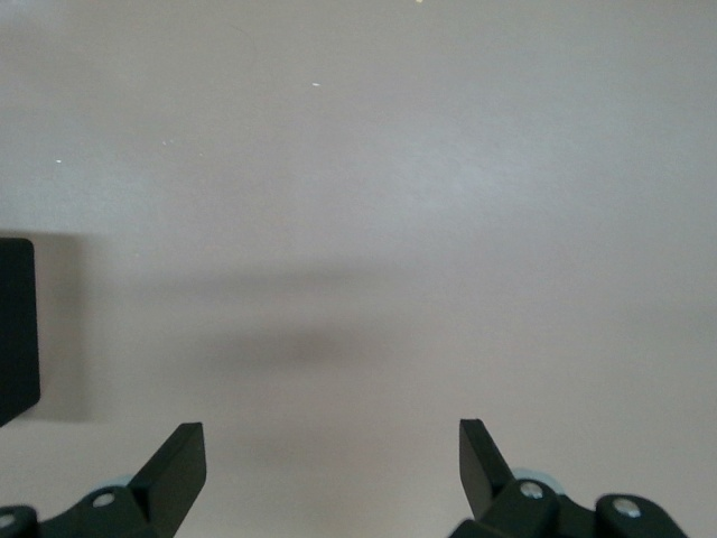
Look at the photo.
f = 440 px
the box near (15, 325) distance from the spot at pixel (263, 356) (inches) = 11.9
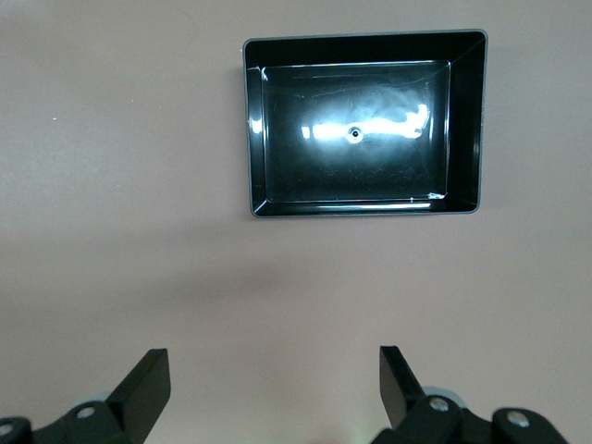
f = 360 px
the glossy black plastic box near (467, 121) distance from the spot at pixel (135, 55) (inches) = 20.6
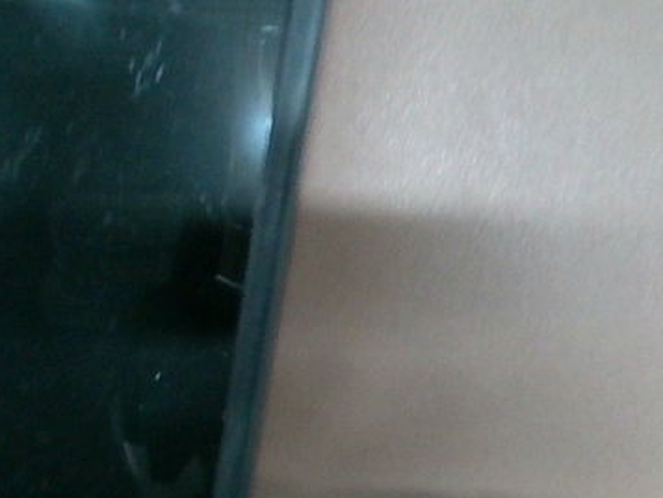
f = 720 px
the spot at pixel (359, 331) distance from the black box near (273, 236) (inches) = 1.2
